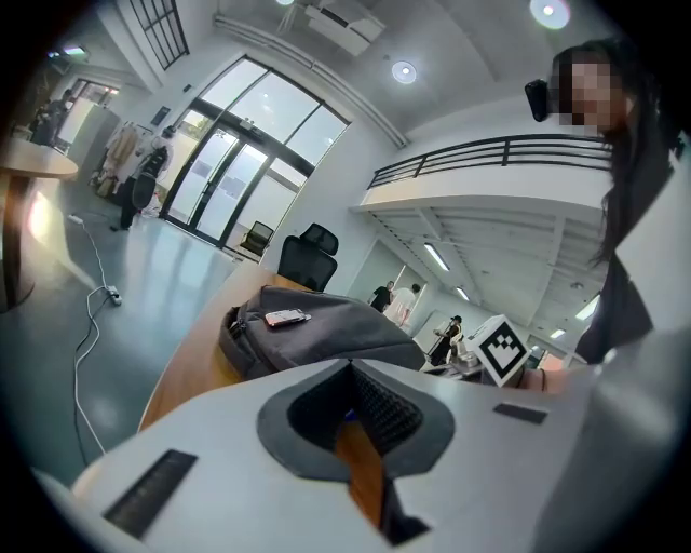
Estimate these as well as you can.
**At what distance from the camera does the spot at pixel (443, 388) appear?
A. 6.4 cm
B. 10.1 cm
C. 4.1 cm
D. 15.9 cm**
A

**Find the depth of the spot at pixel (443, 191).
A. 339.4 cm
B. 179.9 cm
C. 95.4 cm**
B

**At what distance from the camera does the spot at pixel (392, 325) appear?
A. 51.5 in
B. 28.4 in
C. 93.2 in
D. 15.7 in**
D

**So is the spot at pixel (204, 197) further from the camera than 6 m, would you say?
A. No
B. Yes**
A

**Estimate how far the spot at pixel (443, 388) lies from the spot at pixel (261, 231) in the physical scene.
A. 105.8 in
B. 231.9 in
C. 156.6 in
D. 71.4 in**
C

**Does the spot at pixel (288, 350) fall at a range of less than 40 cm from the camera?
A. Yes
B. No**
A

